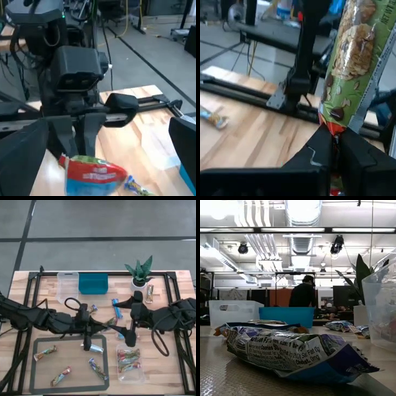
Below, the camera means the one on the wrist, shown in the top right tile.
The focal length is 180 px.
Q1. Find the distance between the shiny green wrapper at column 360, row 60 and the camera. Answer in centimetres. Round it. Return JSON.
A1. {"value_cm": 9}

Q2. Find the distance between the point at column 278, row 8 and the camera. Answer in centimetres. Round it. Return JSON.
A2. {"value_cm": 115}

Q3. Find the distance between the point at column 234, row 37 and the camera. Answer in centimetres. Round it. Return JSON.
A3. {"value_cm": 344}

Q4. Find the distance between the point at column 231, row 78 and the camera. Answer in centimetres. Round it. Return JSON.
A4. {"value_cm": 77}

